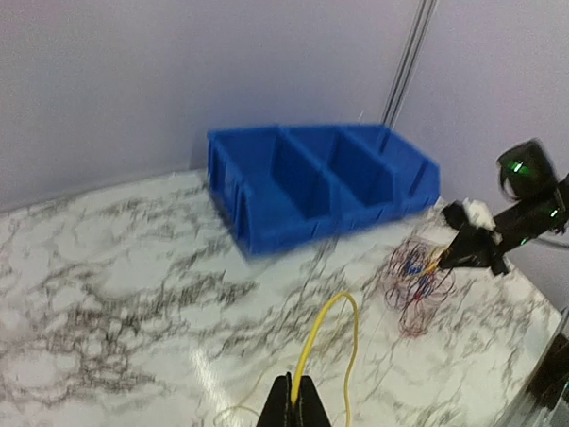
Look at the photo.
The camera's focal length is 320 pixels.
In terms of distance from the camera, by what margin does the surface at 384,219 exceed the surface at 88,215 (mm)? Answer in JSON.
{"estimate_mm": 97}
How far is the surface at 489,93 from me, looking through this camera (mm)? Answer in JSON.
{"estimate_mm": 630}
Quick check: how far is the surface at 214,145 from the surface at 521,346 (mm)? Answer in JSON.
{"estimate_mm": 666}
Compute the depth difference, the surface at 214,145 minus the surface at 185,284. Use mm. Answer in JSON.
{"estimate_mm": 95}
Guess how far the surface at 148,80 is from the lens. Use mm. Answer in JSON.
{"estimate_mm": 519}
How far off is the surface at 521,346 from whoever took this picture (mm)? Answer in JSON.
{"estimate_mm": 433}
